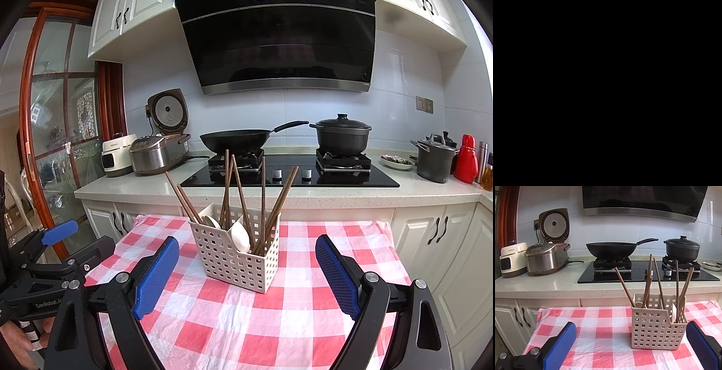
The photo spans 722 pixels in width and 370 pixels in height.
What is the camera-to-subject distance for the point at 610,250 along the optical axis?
694 mm

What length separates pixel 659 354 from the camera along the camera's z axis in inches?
12.15

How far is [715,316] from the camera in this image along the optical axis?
16.54 inches

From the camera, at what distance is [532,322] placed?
2.074 ft

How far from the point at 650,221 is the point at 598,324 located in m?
0.898

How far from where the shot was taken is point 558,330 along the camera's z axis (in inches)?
17.15

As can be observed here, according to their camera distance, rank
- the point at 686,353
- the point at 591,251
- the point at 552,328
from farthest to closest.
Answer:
the point at 591,251 > the point at 552,328 > the point at 686,353

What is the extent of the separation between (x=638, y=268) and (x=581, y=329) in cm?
53.0

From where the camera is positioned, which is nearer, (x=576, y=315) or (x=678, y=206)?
(x=576, y=315)

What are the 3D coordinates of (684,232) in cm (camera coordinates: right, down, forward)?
(65.9, -41.6, 99.5)

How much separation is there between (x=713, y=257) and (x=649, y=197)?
0.907 m

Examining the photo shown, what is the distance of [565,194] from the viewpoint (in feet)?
3.037

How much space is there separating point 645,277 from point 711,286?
1.171 feet

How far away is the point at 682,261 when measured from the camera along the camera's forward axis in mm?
729

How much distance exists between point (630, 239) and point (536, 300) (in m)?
0.814

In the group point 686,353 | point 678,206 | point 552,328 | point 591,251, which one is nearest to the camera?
point 686,353

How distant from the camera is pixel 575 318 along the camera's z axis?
501 mm

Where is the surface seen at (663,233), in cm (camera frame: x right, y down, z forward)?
(45.1, -38.4, 101.2)

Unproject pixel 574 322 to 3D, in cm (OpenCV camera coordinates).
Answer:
(-13.5, 16.7, 47.8)

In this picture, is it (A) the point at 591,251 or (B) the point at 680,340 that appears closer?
(B) the point at 680,340

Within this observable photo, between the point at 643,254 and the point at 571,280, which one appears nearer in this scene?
the point at 571,280

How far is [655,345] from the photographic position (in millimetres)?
319

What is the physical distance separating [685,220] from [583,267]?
88.0 cm
